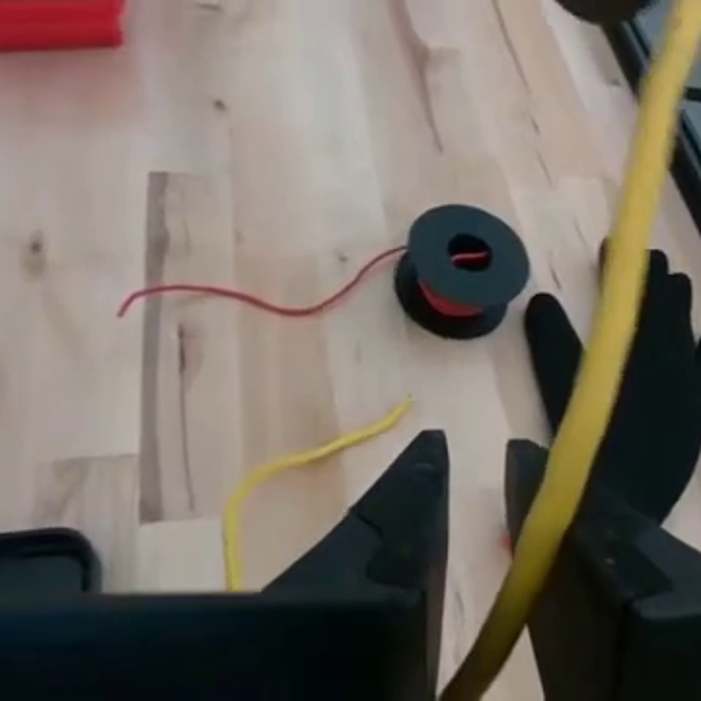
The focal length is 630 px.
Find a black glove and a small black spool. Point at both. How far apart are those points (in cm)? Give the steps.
Black glove: at (657, 427), depth ≈ 33.3 cm
Small black spool: at (479, 283), depth ≈ 32.6 cm
Gap across the image ≈ 12.0 cm
Depth gap = 33.3 − 32.6 = 0.7 cm
Straight-line distance = √(gap across the image² + depth gap²) = √(12.0² + 0.7²) = 12.0 cm
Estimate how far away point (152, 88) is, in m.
0.380
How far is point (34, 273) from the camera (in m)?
0.303
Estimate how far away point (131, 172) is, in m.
0.346
